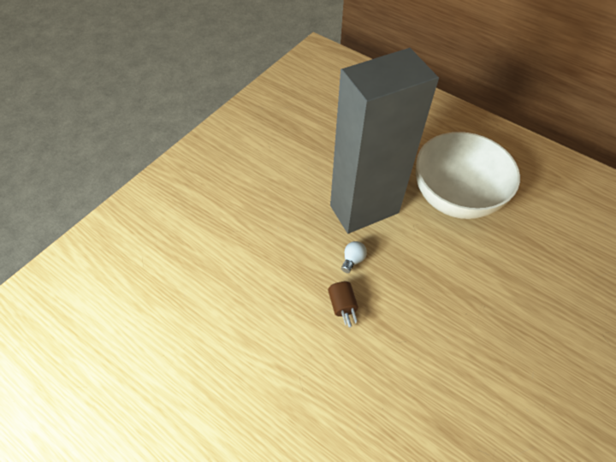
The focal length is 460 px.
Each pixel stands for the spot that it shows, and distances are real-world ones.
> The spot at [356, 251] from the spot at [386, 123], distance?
7.2 inches
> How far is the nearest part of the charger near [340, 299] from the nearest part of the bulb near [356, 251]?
0.7 inches
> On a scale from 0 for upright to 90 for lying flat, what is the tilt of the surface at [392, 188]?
0 deg
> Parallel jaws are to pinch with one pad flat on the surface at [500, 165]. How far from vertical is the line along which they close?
71 deg
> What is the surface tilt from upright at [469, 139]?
9 deg
